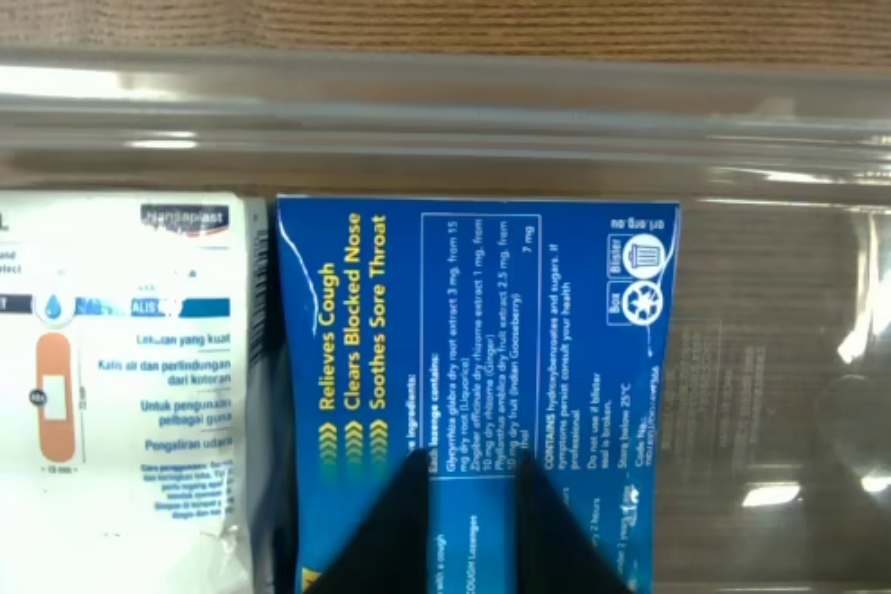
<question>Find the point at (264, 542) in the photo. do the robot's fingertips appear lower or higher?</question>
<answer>Higher</answer>
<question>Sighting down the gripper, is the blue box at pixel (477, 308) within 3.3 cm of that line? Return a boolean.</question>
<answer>True</answer>
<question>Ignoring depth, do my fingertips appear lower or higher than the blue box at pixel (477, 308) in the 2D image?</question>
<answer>Lower</answer>
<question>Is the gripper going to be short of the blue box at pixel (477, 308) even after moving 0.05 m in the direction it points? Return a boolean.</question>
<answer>False</answer>
